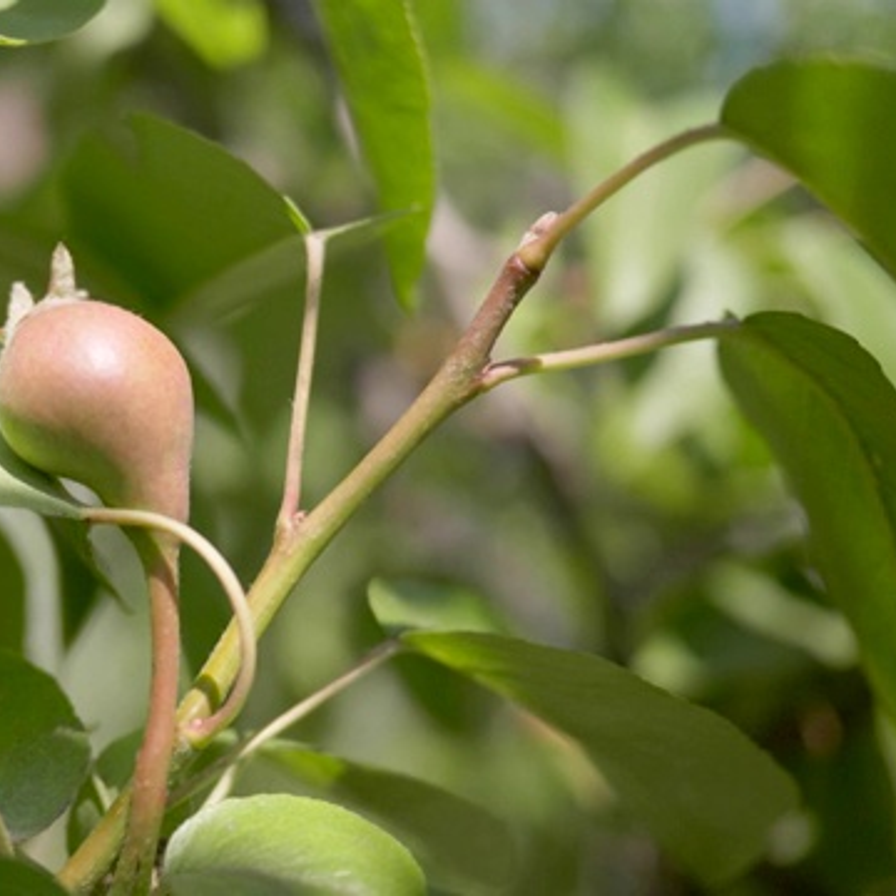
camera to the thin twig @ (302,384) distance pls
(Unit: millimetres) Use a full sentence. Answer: The thin twig @ (302,384) sits 300 millimetres from the camera.
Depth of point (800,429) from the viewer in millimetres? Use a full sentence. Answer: The depth of point (800,429) is 316 millimetres.
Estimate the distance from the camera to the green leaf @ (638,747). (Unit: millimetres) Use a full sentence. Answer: Looking through the camera, the green leaf @ (638,747) is about 311 millimetres away.
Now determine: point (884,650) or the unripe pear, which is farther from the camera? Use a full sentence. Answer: Of point (884,650) and the unripe pear, the one farther from the camera is point (884,650).
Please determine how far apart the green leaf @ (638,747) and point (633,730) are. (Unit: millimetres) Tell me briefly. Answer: Straight-line distance, the green leaf @ (638,747) to point (633,730): 6 millimetres.
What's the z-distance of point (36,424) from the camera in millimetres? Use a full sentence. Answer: The estimated depth of point (36,424) from the camera is 278 millimetres.
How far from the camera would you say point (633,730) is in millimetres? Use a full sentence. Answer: The depth at point (633,730) is 306 millimetres.
